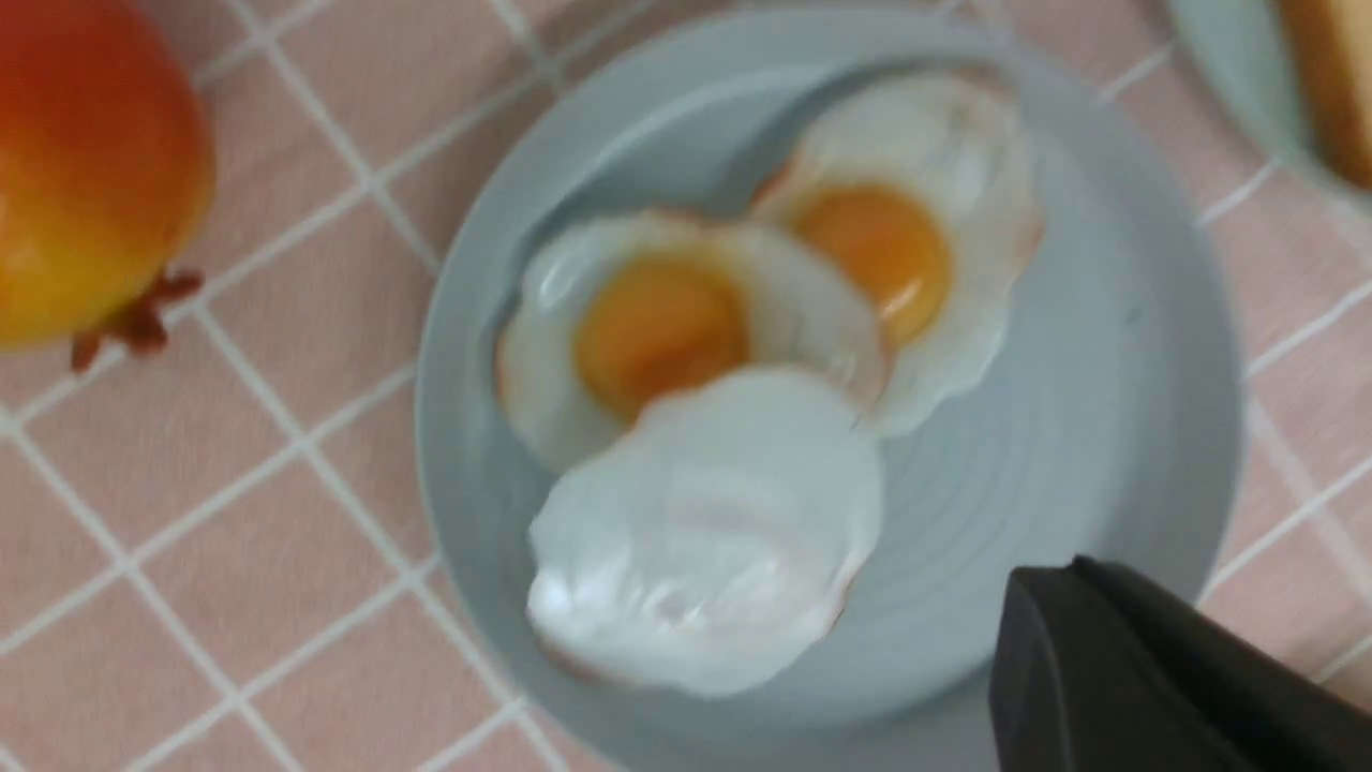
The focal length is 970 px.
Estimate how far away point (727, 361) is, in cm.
21.1
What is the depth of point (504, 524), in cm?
23.0
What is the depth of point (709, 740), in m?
0.24
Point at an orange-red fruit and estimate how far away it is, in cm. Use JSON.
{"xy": [107, 146], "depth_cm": 18.1}
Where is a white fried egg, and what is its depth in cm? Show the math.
Position in the image: (903, 186)
Edges: (851, 96), (998, 351)
Size in pixels = √((998 − 851)² + (351 − 96)²) = 294 px
Real size ≈ 6.8 cm
Depth = focal length × real size / size in pixels = 970 × 6.8 / 294 = 22.4 cm
